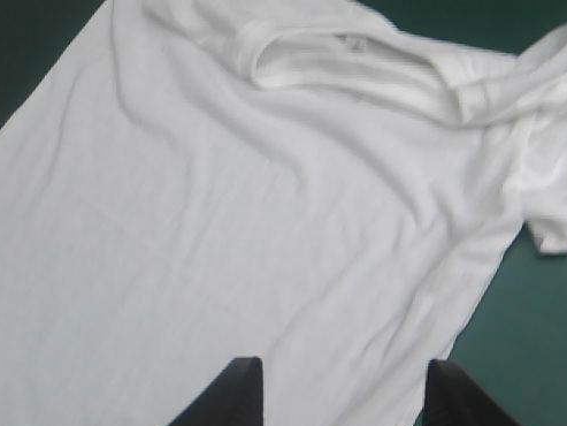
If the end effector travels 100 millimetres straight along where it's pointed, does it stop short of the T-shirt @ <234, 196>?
Yes
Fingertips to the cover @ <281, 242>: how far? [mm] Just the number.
302
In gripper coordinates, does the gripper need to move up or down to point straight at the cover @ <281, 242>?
down
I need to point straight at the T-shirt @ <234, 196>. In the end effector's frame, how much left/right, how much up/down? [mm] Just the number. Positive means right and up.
[-82, -44]
